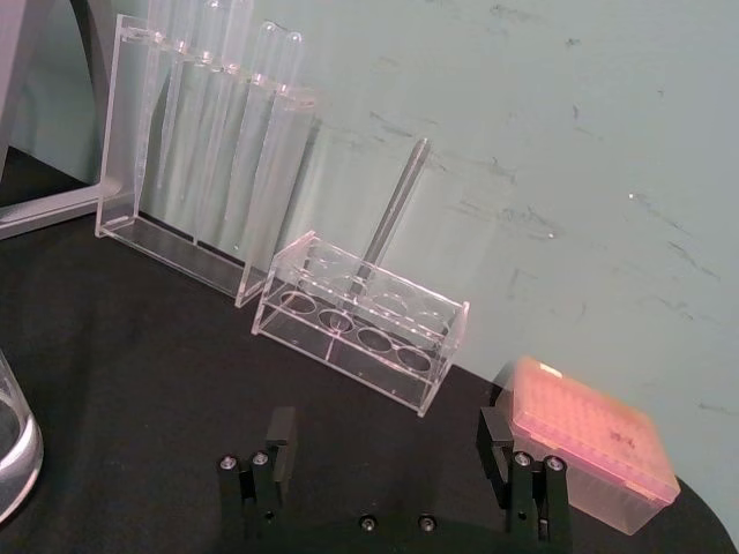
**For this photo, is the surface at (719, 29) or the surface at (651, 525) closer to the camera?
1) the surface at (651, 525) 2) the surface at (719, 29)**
2)

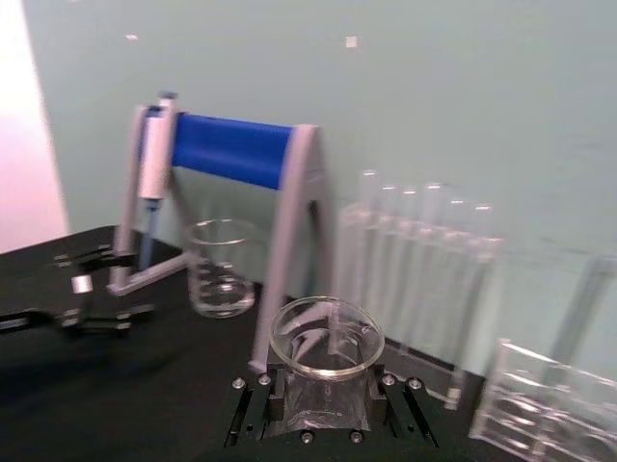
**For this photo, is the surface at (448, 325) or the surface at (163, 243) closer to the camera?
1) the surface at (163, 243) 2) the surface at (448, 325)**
2)

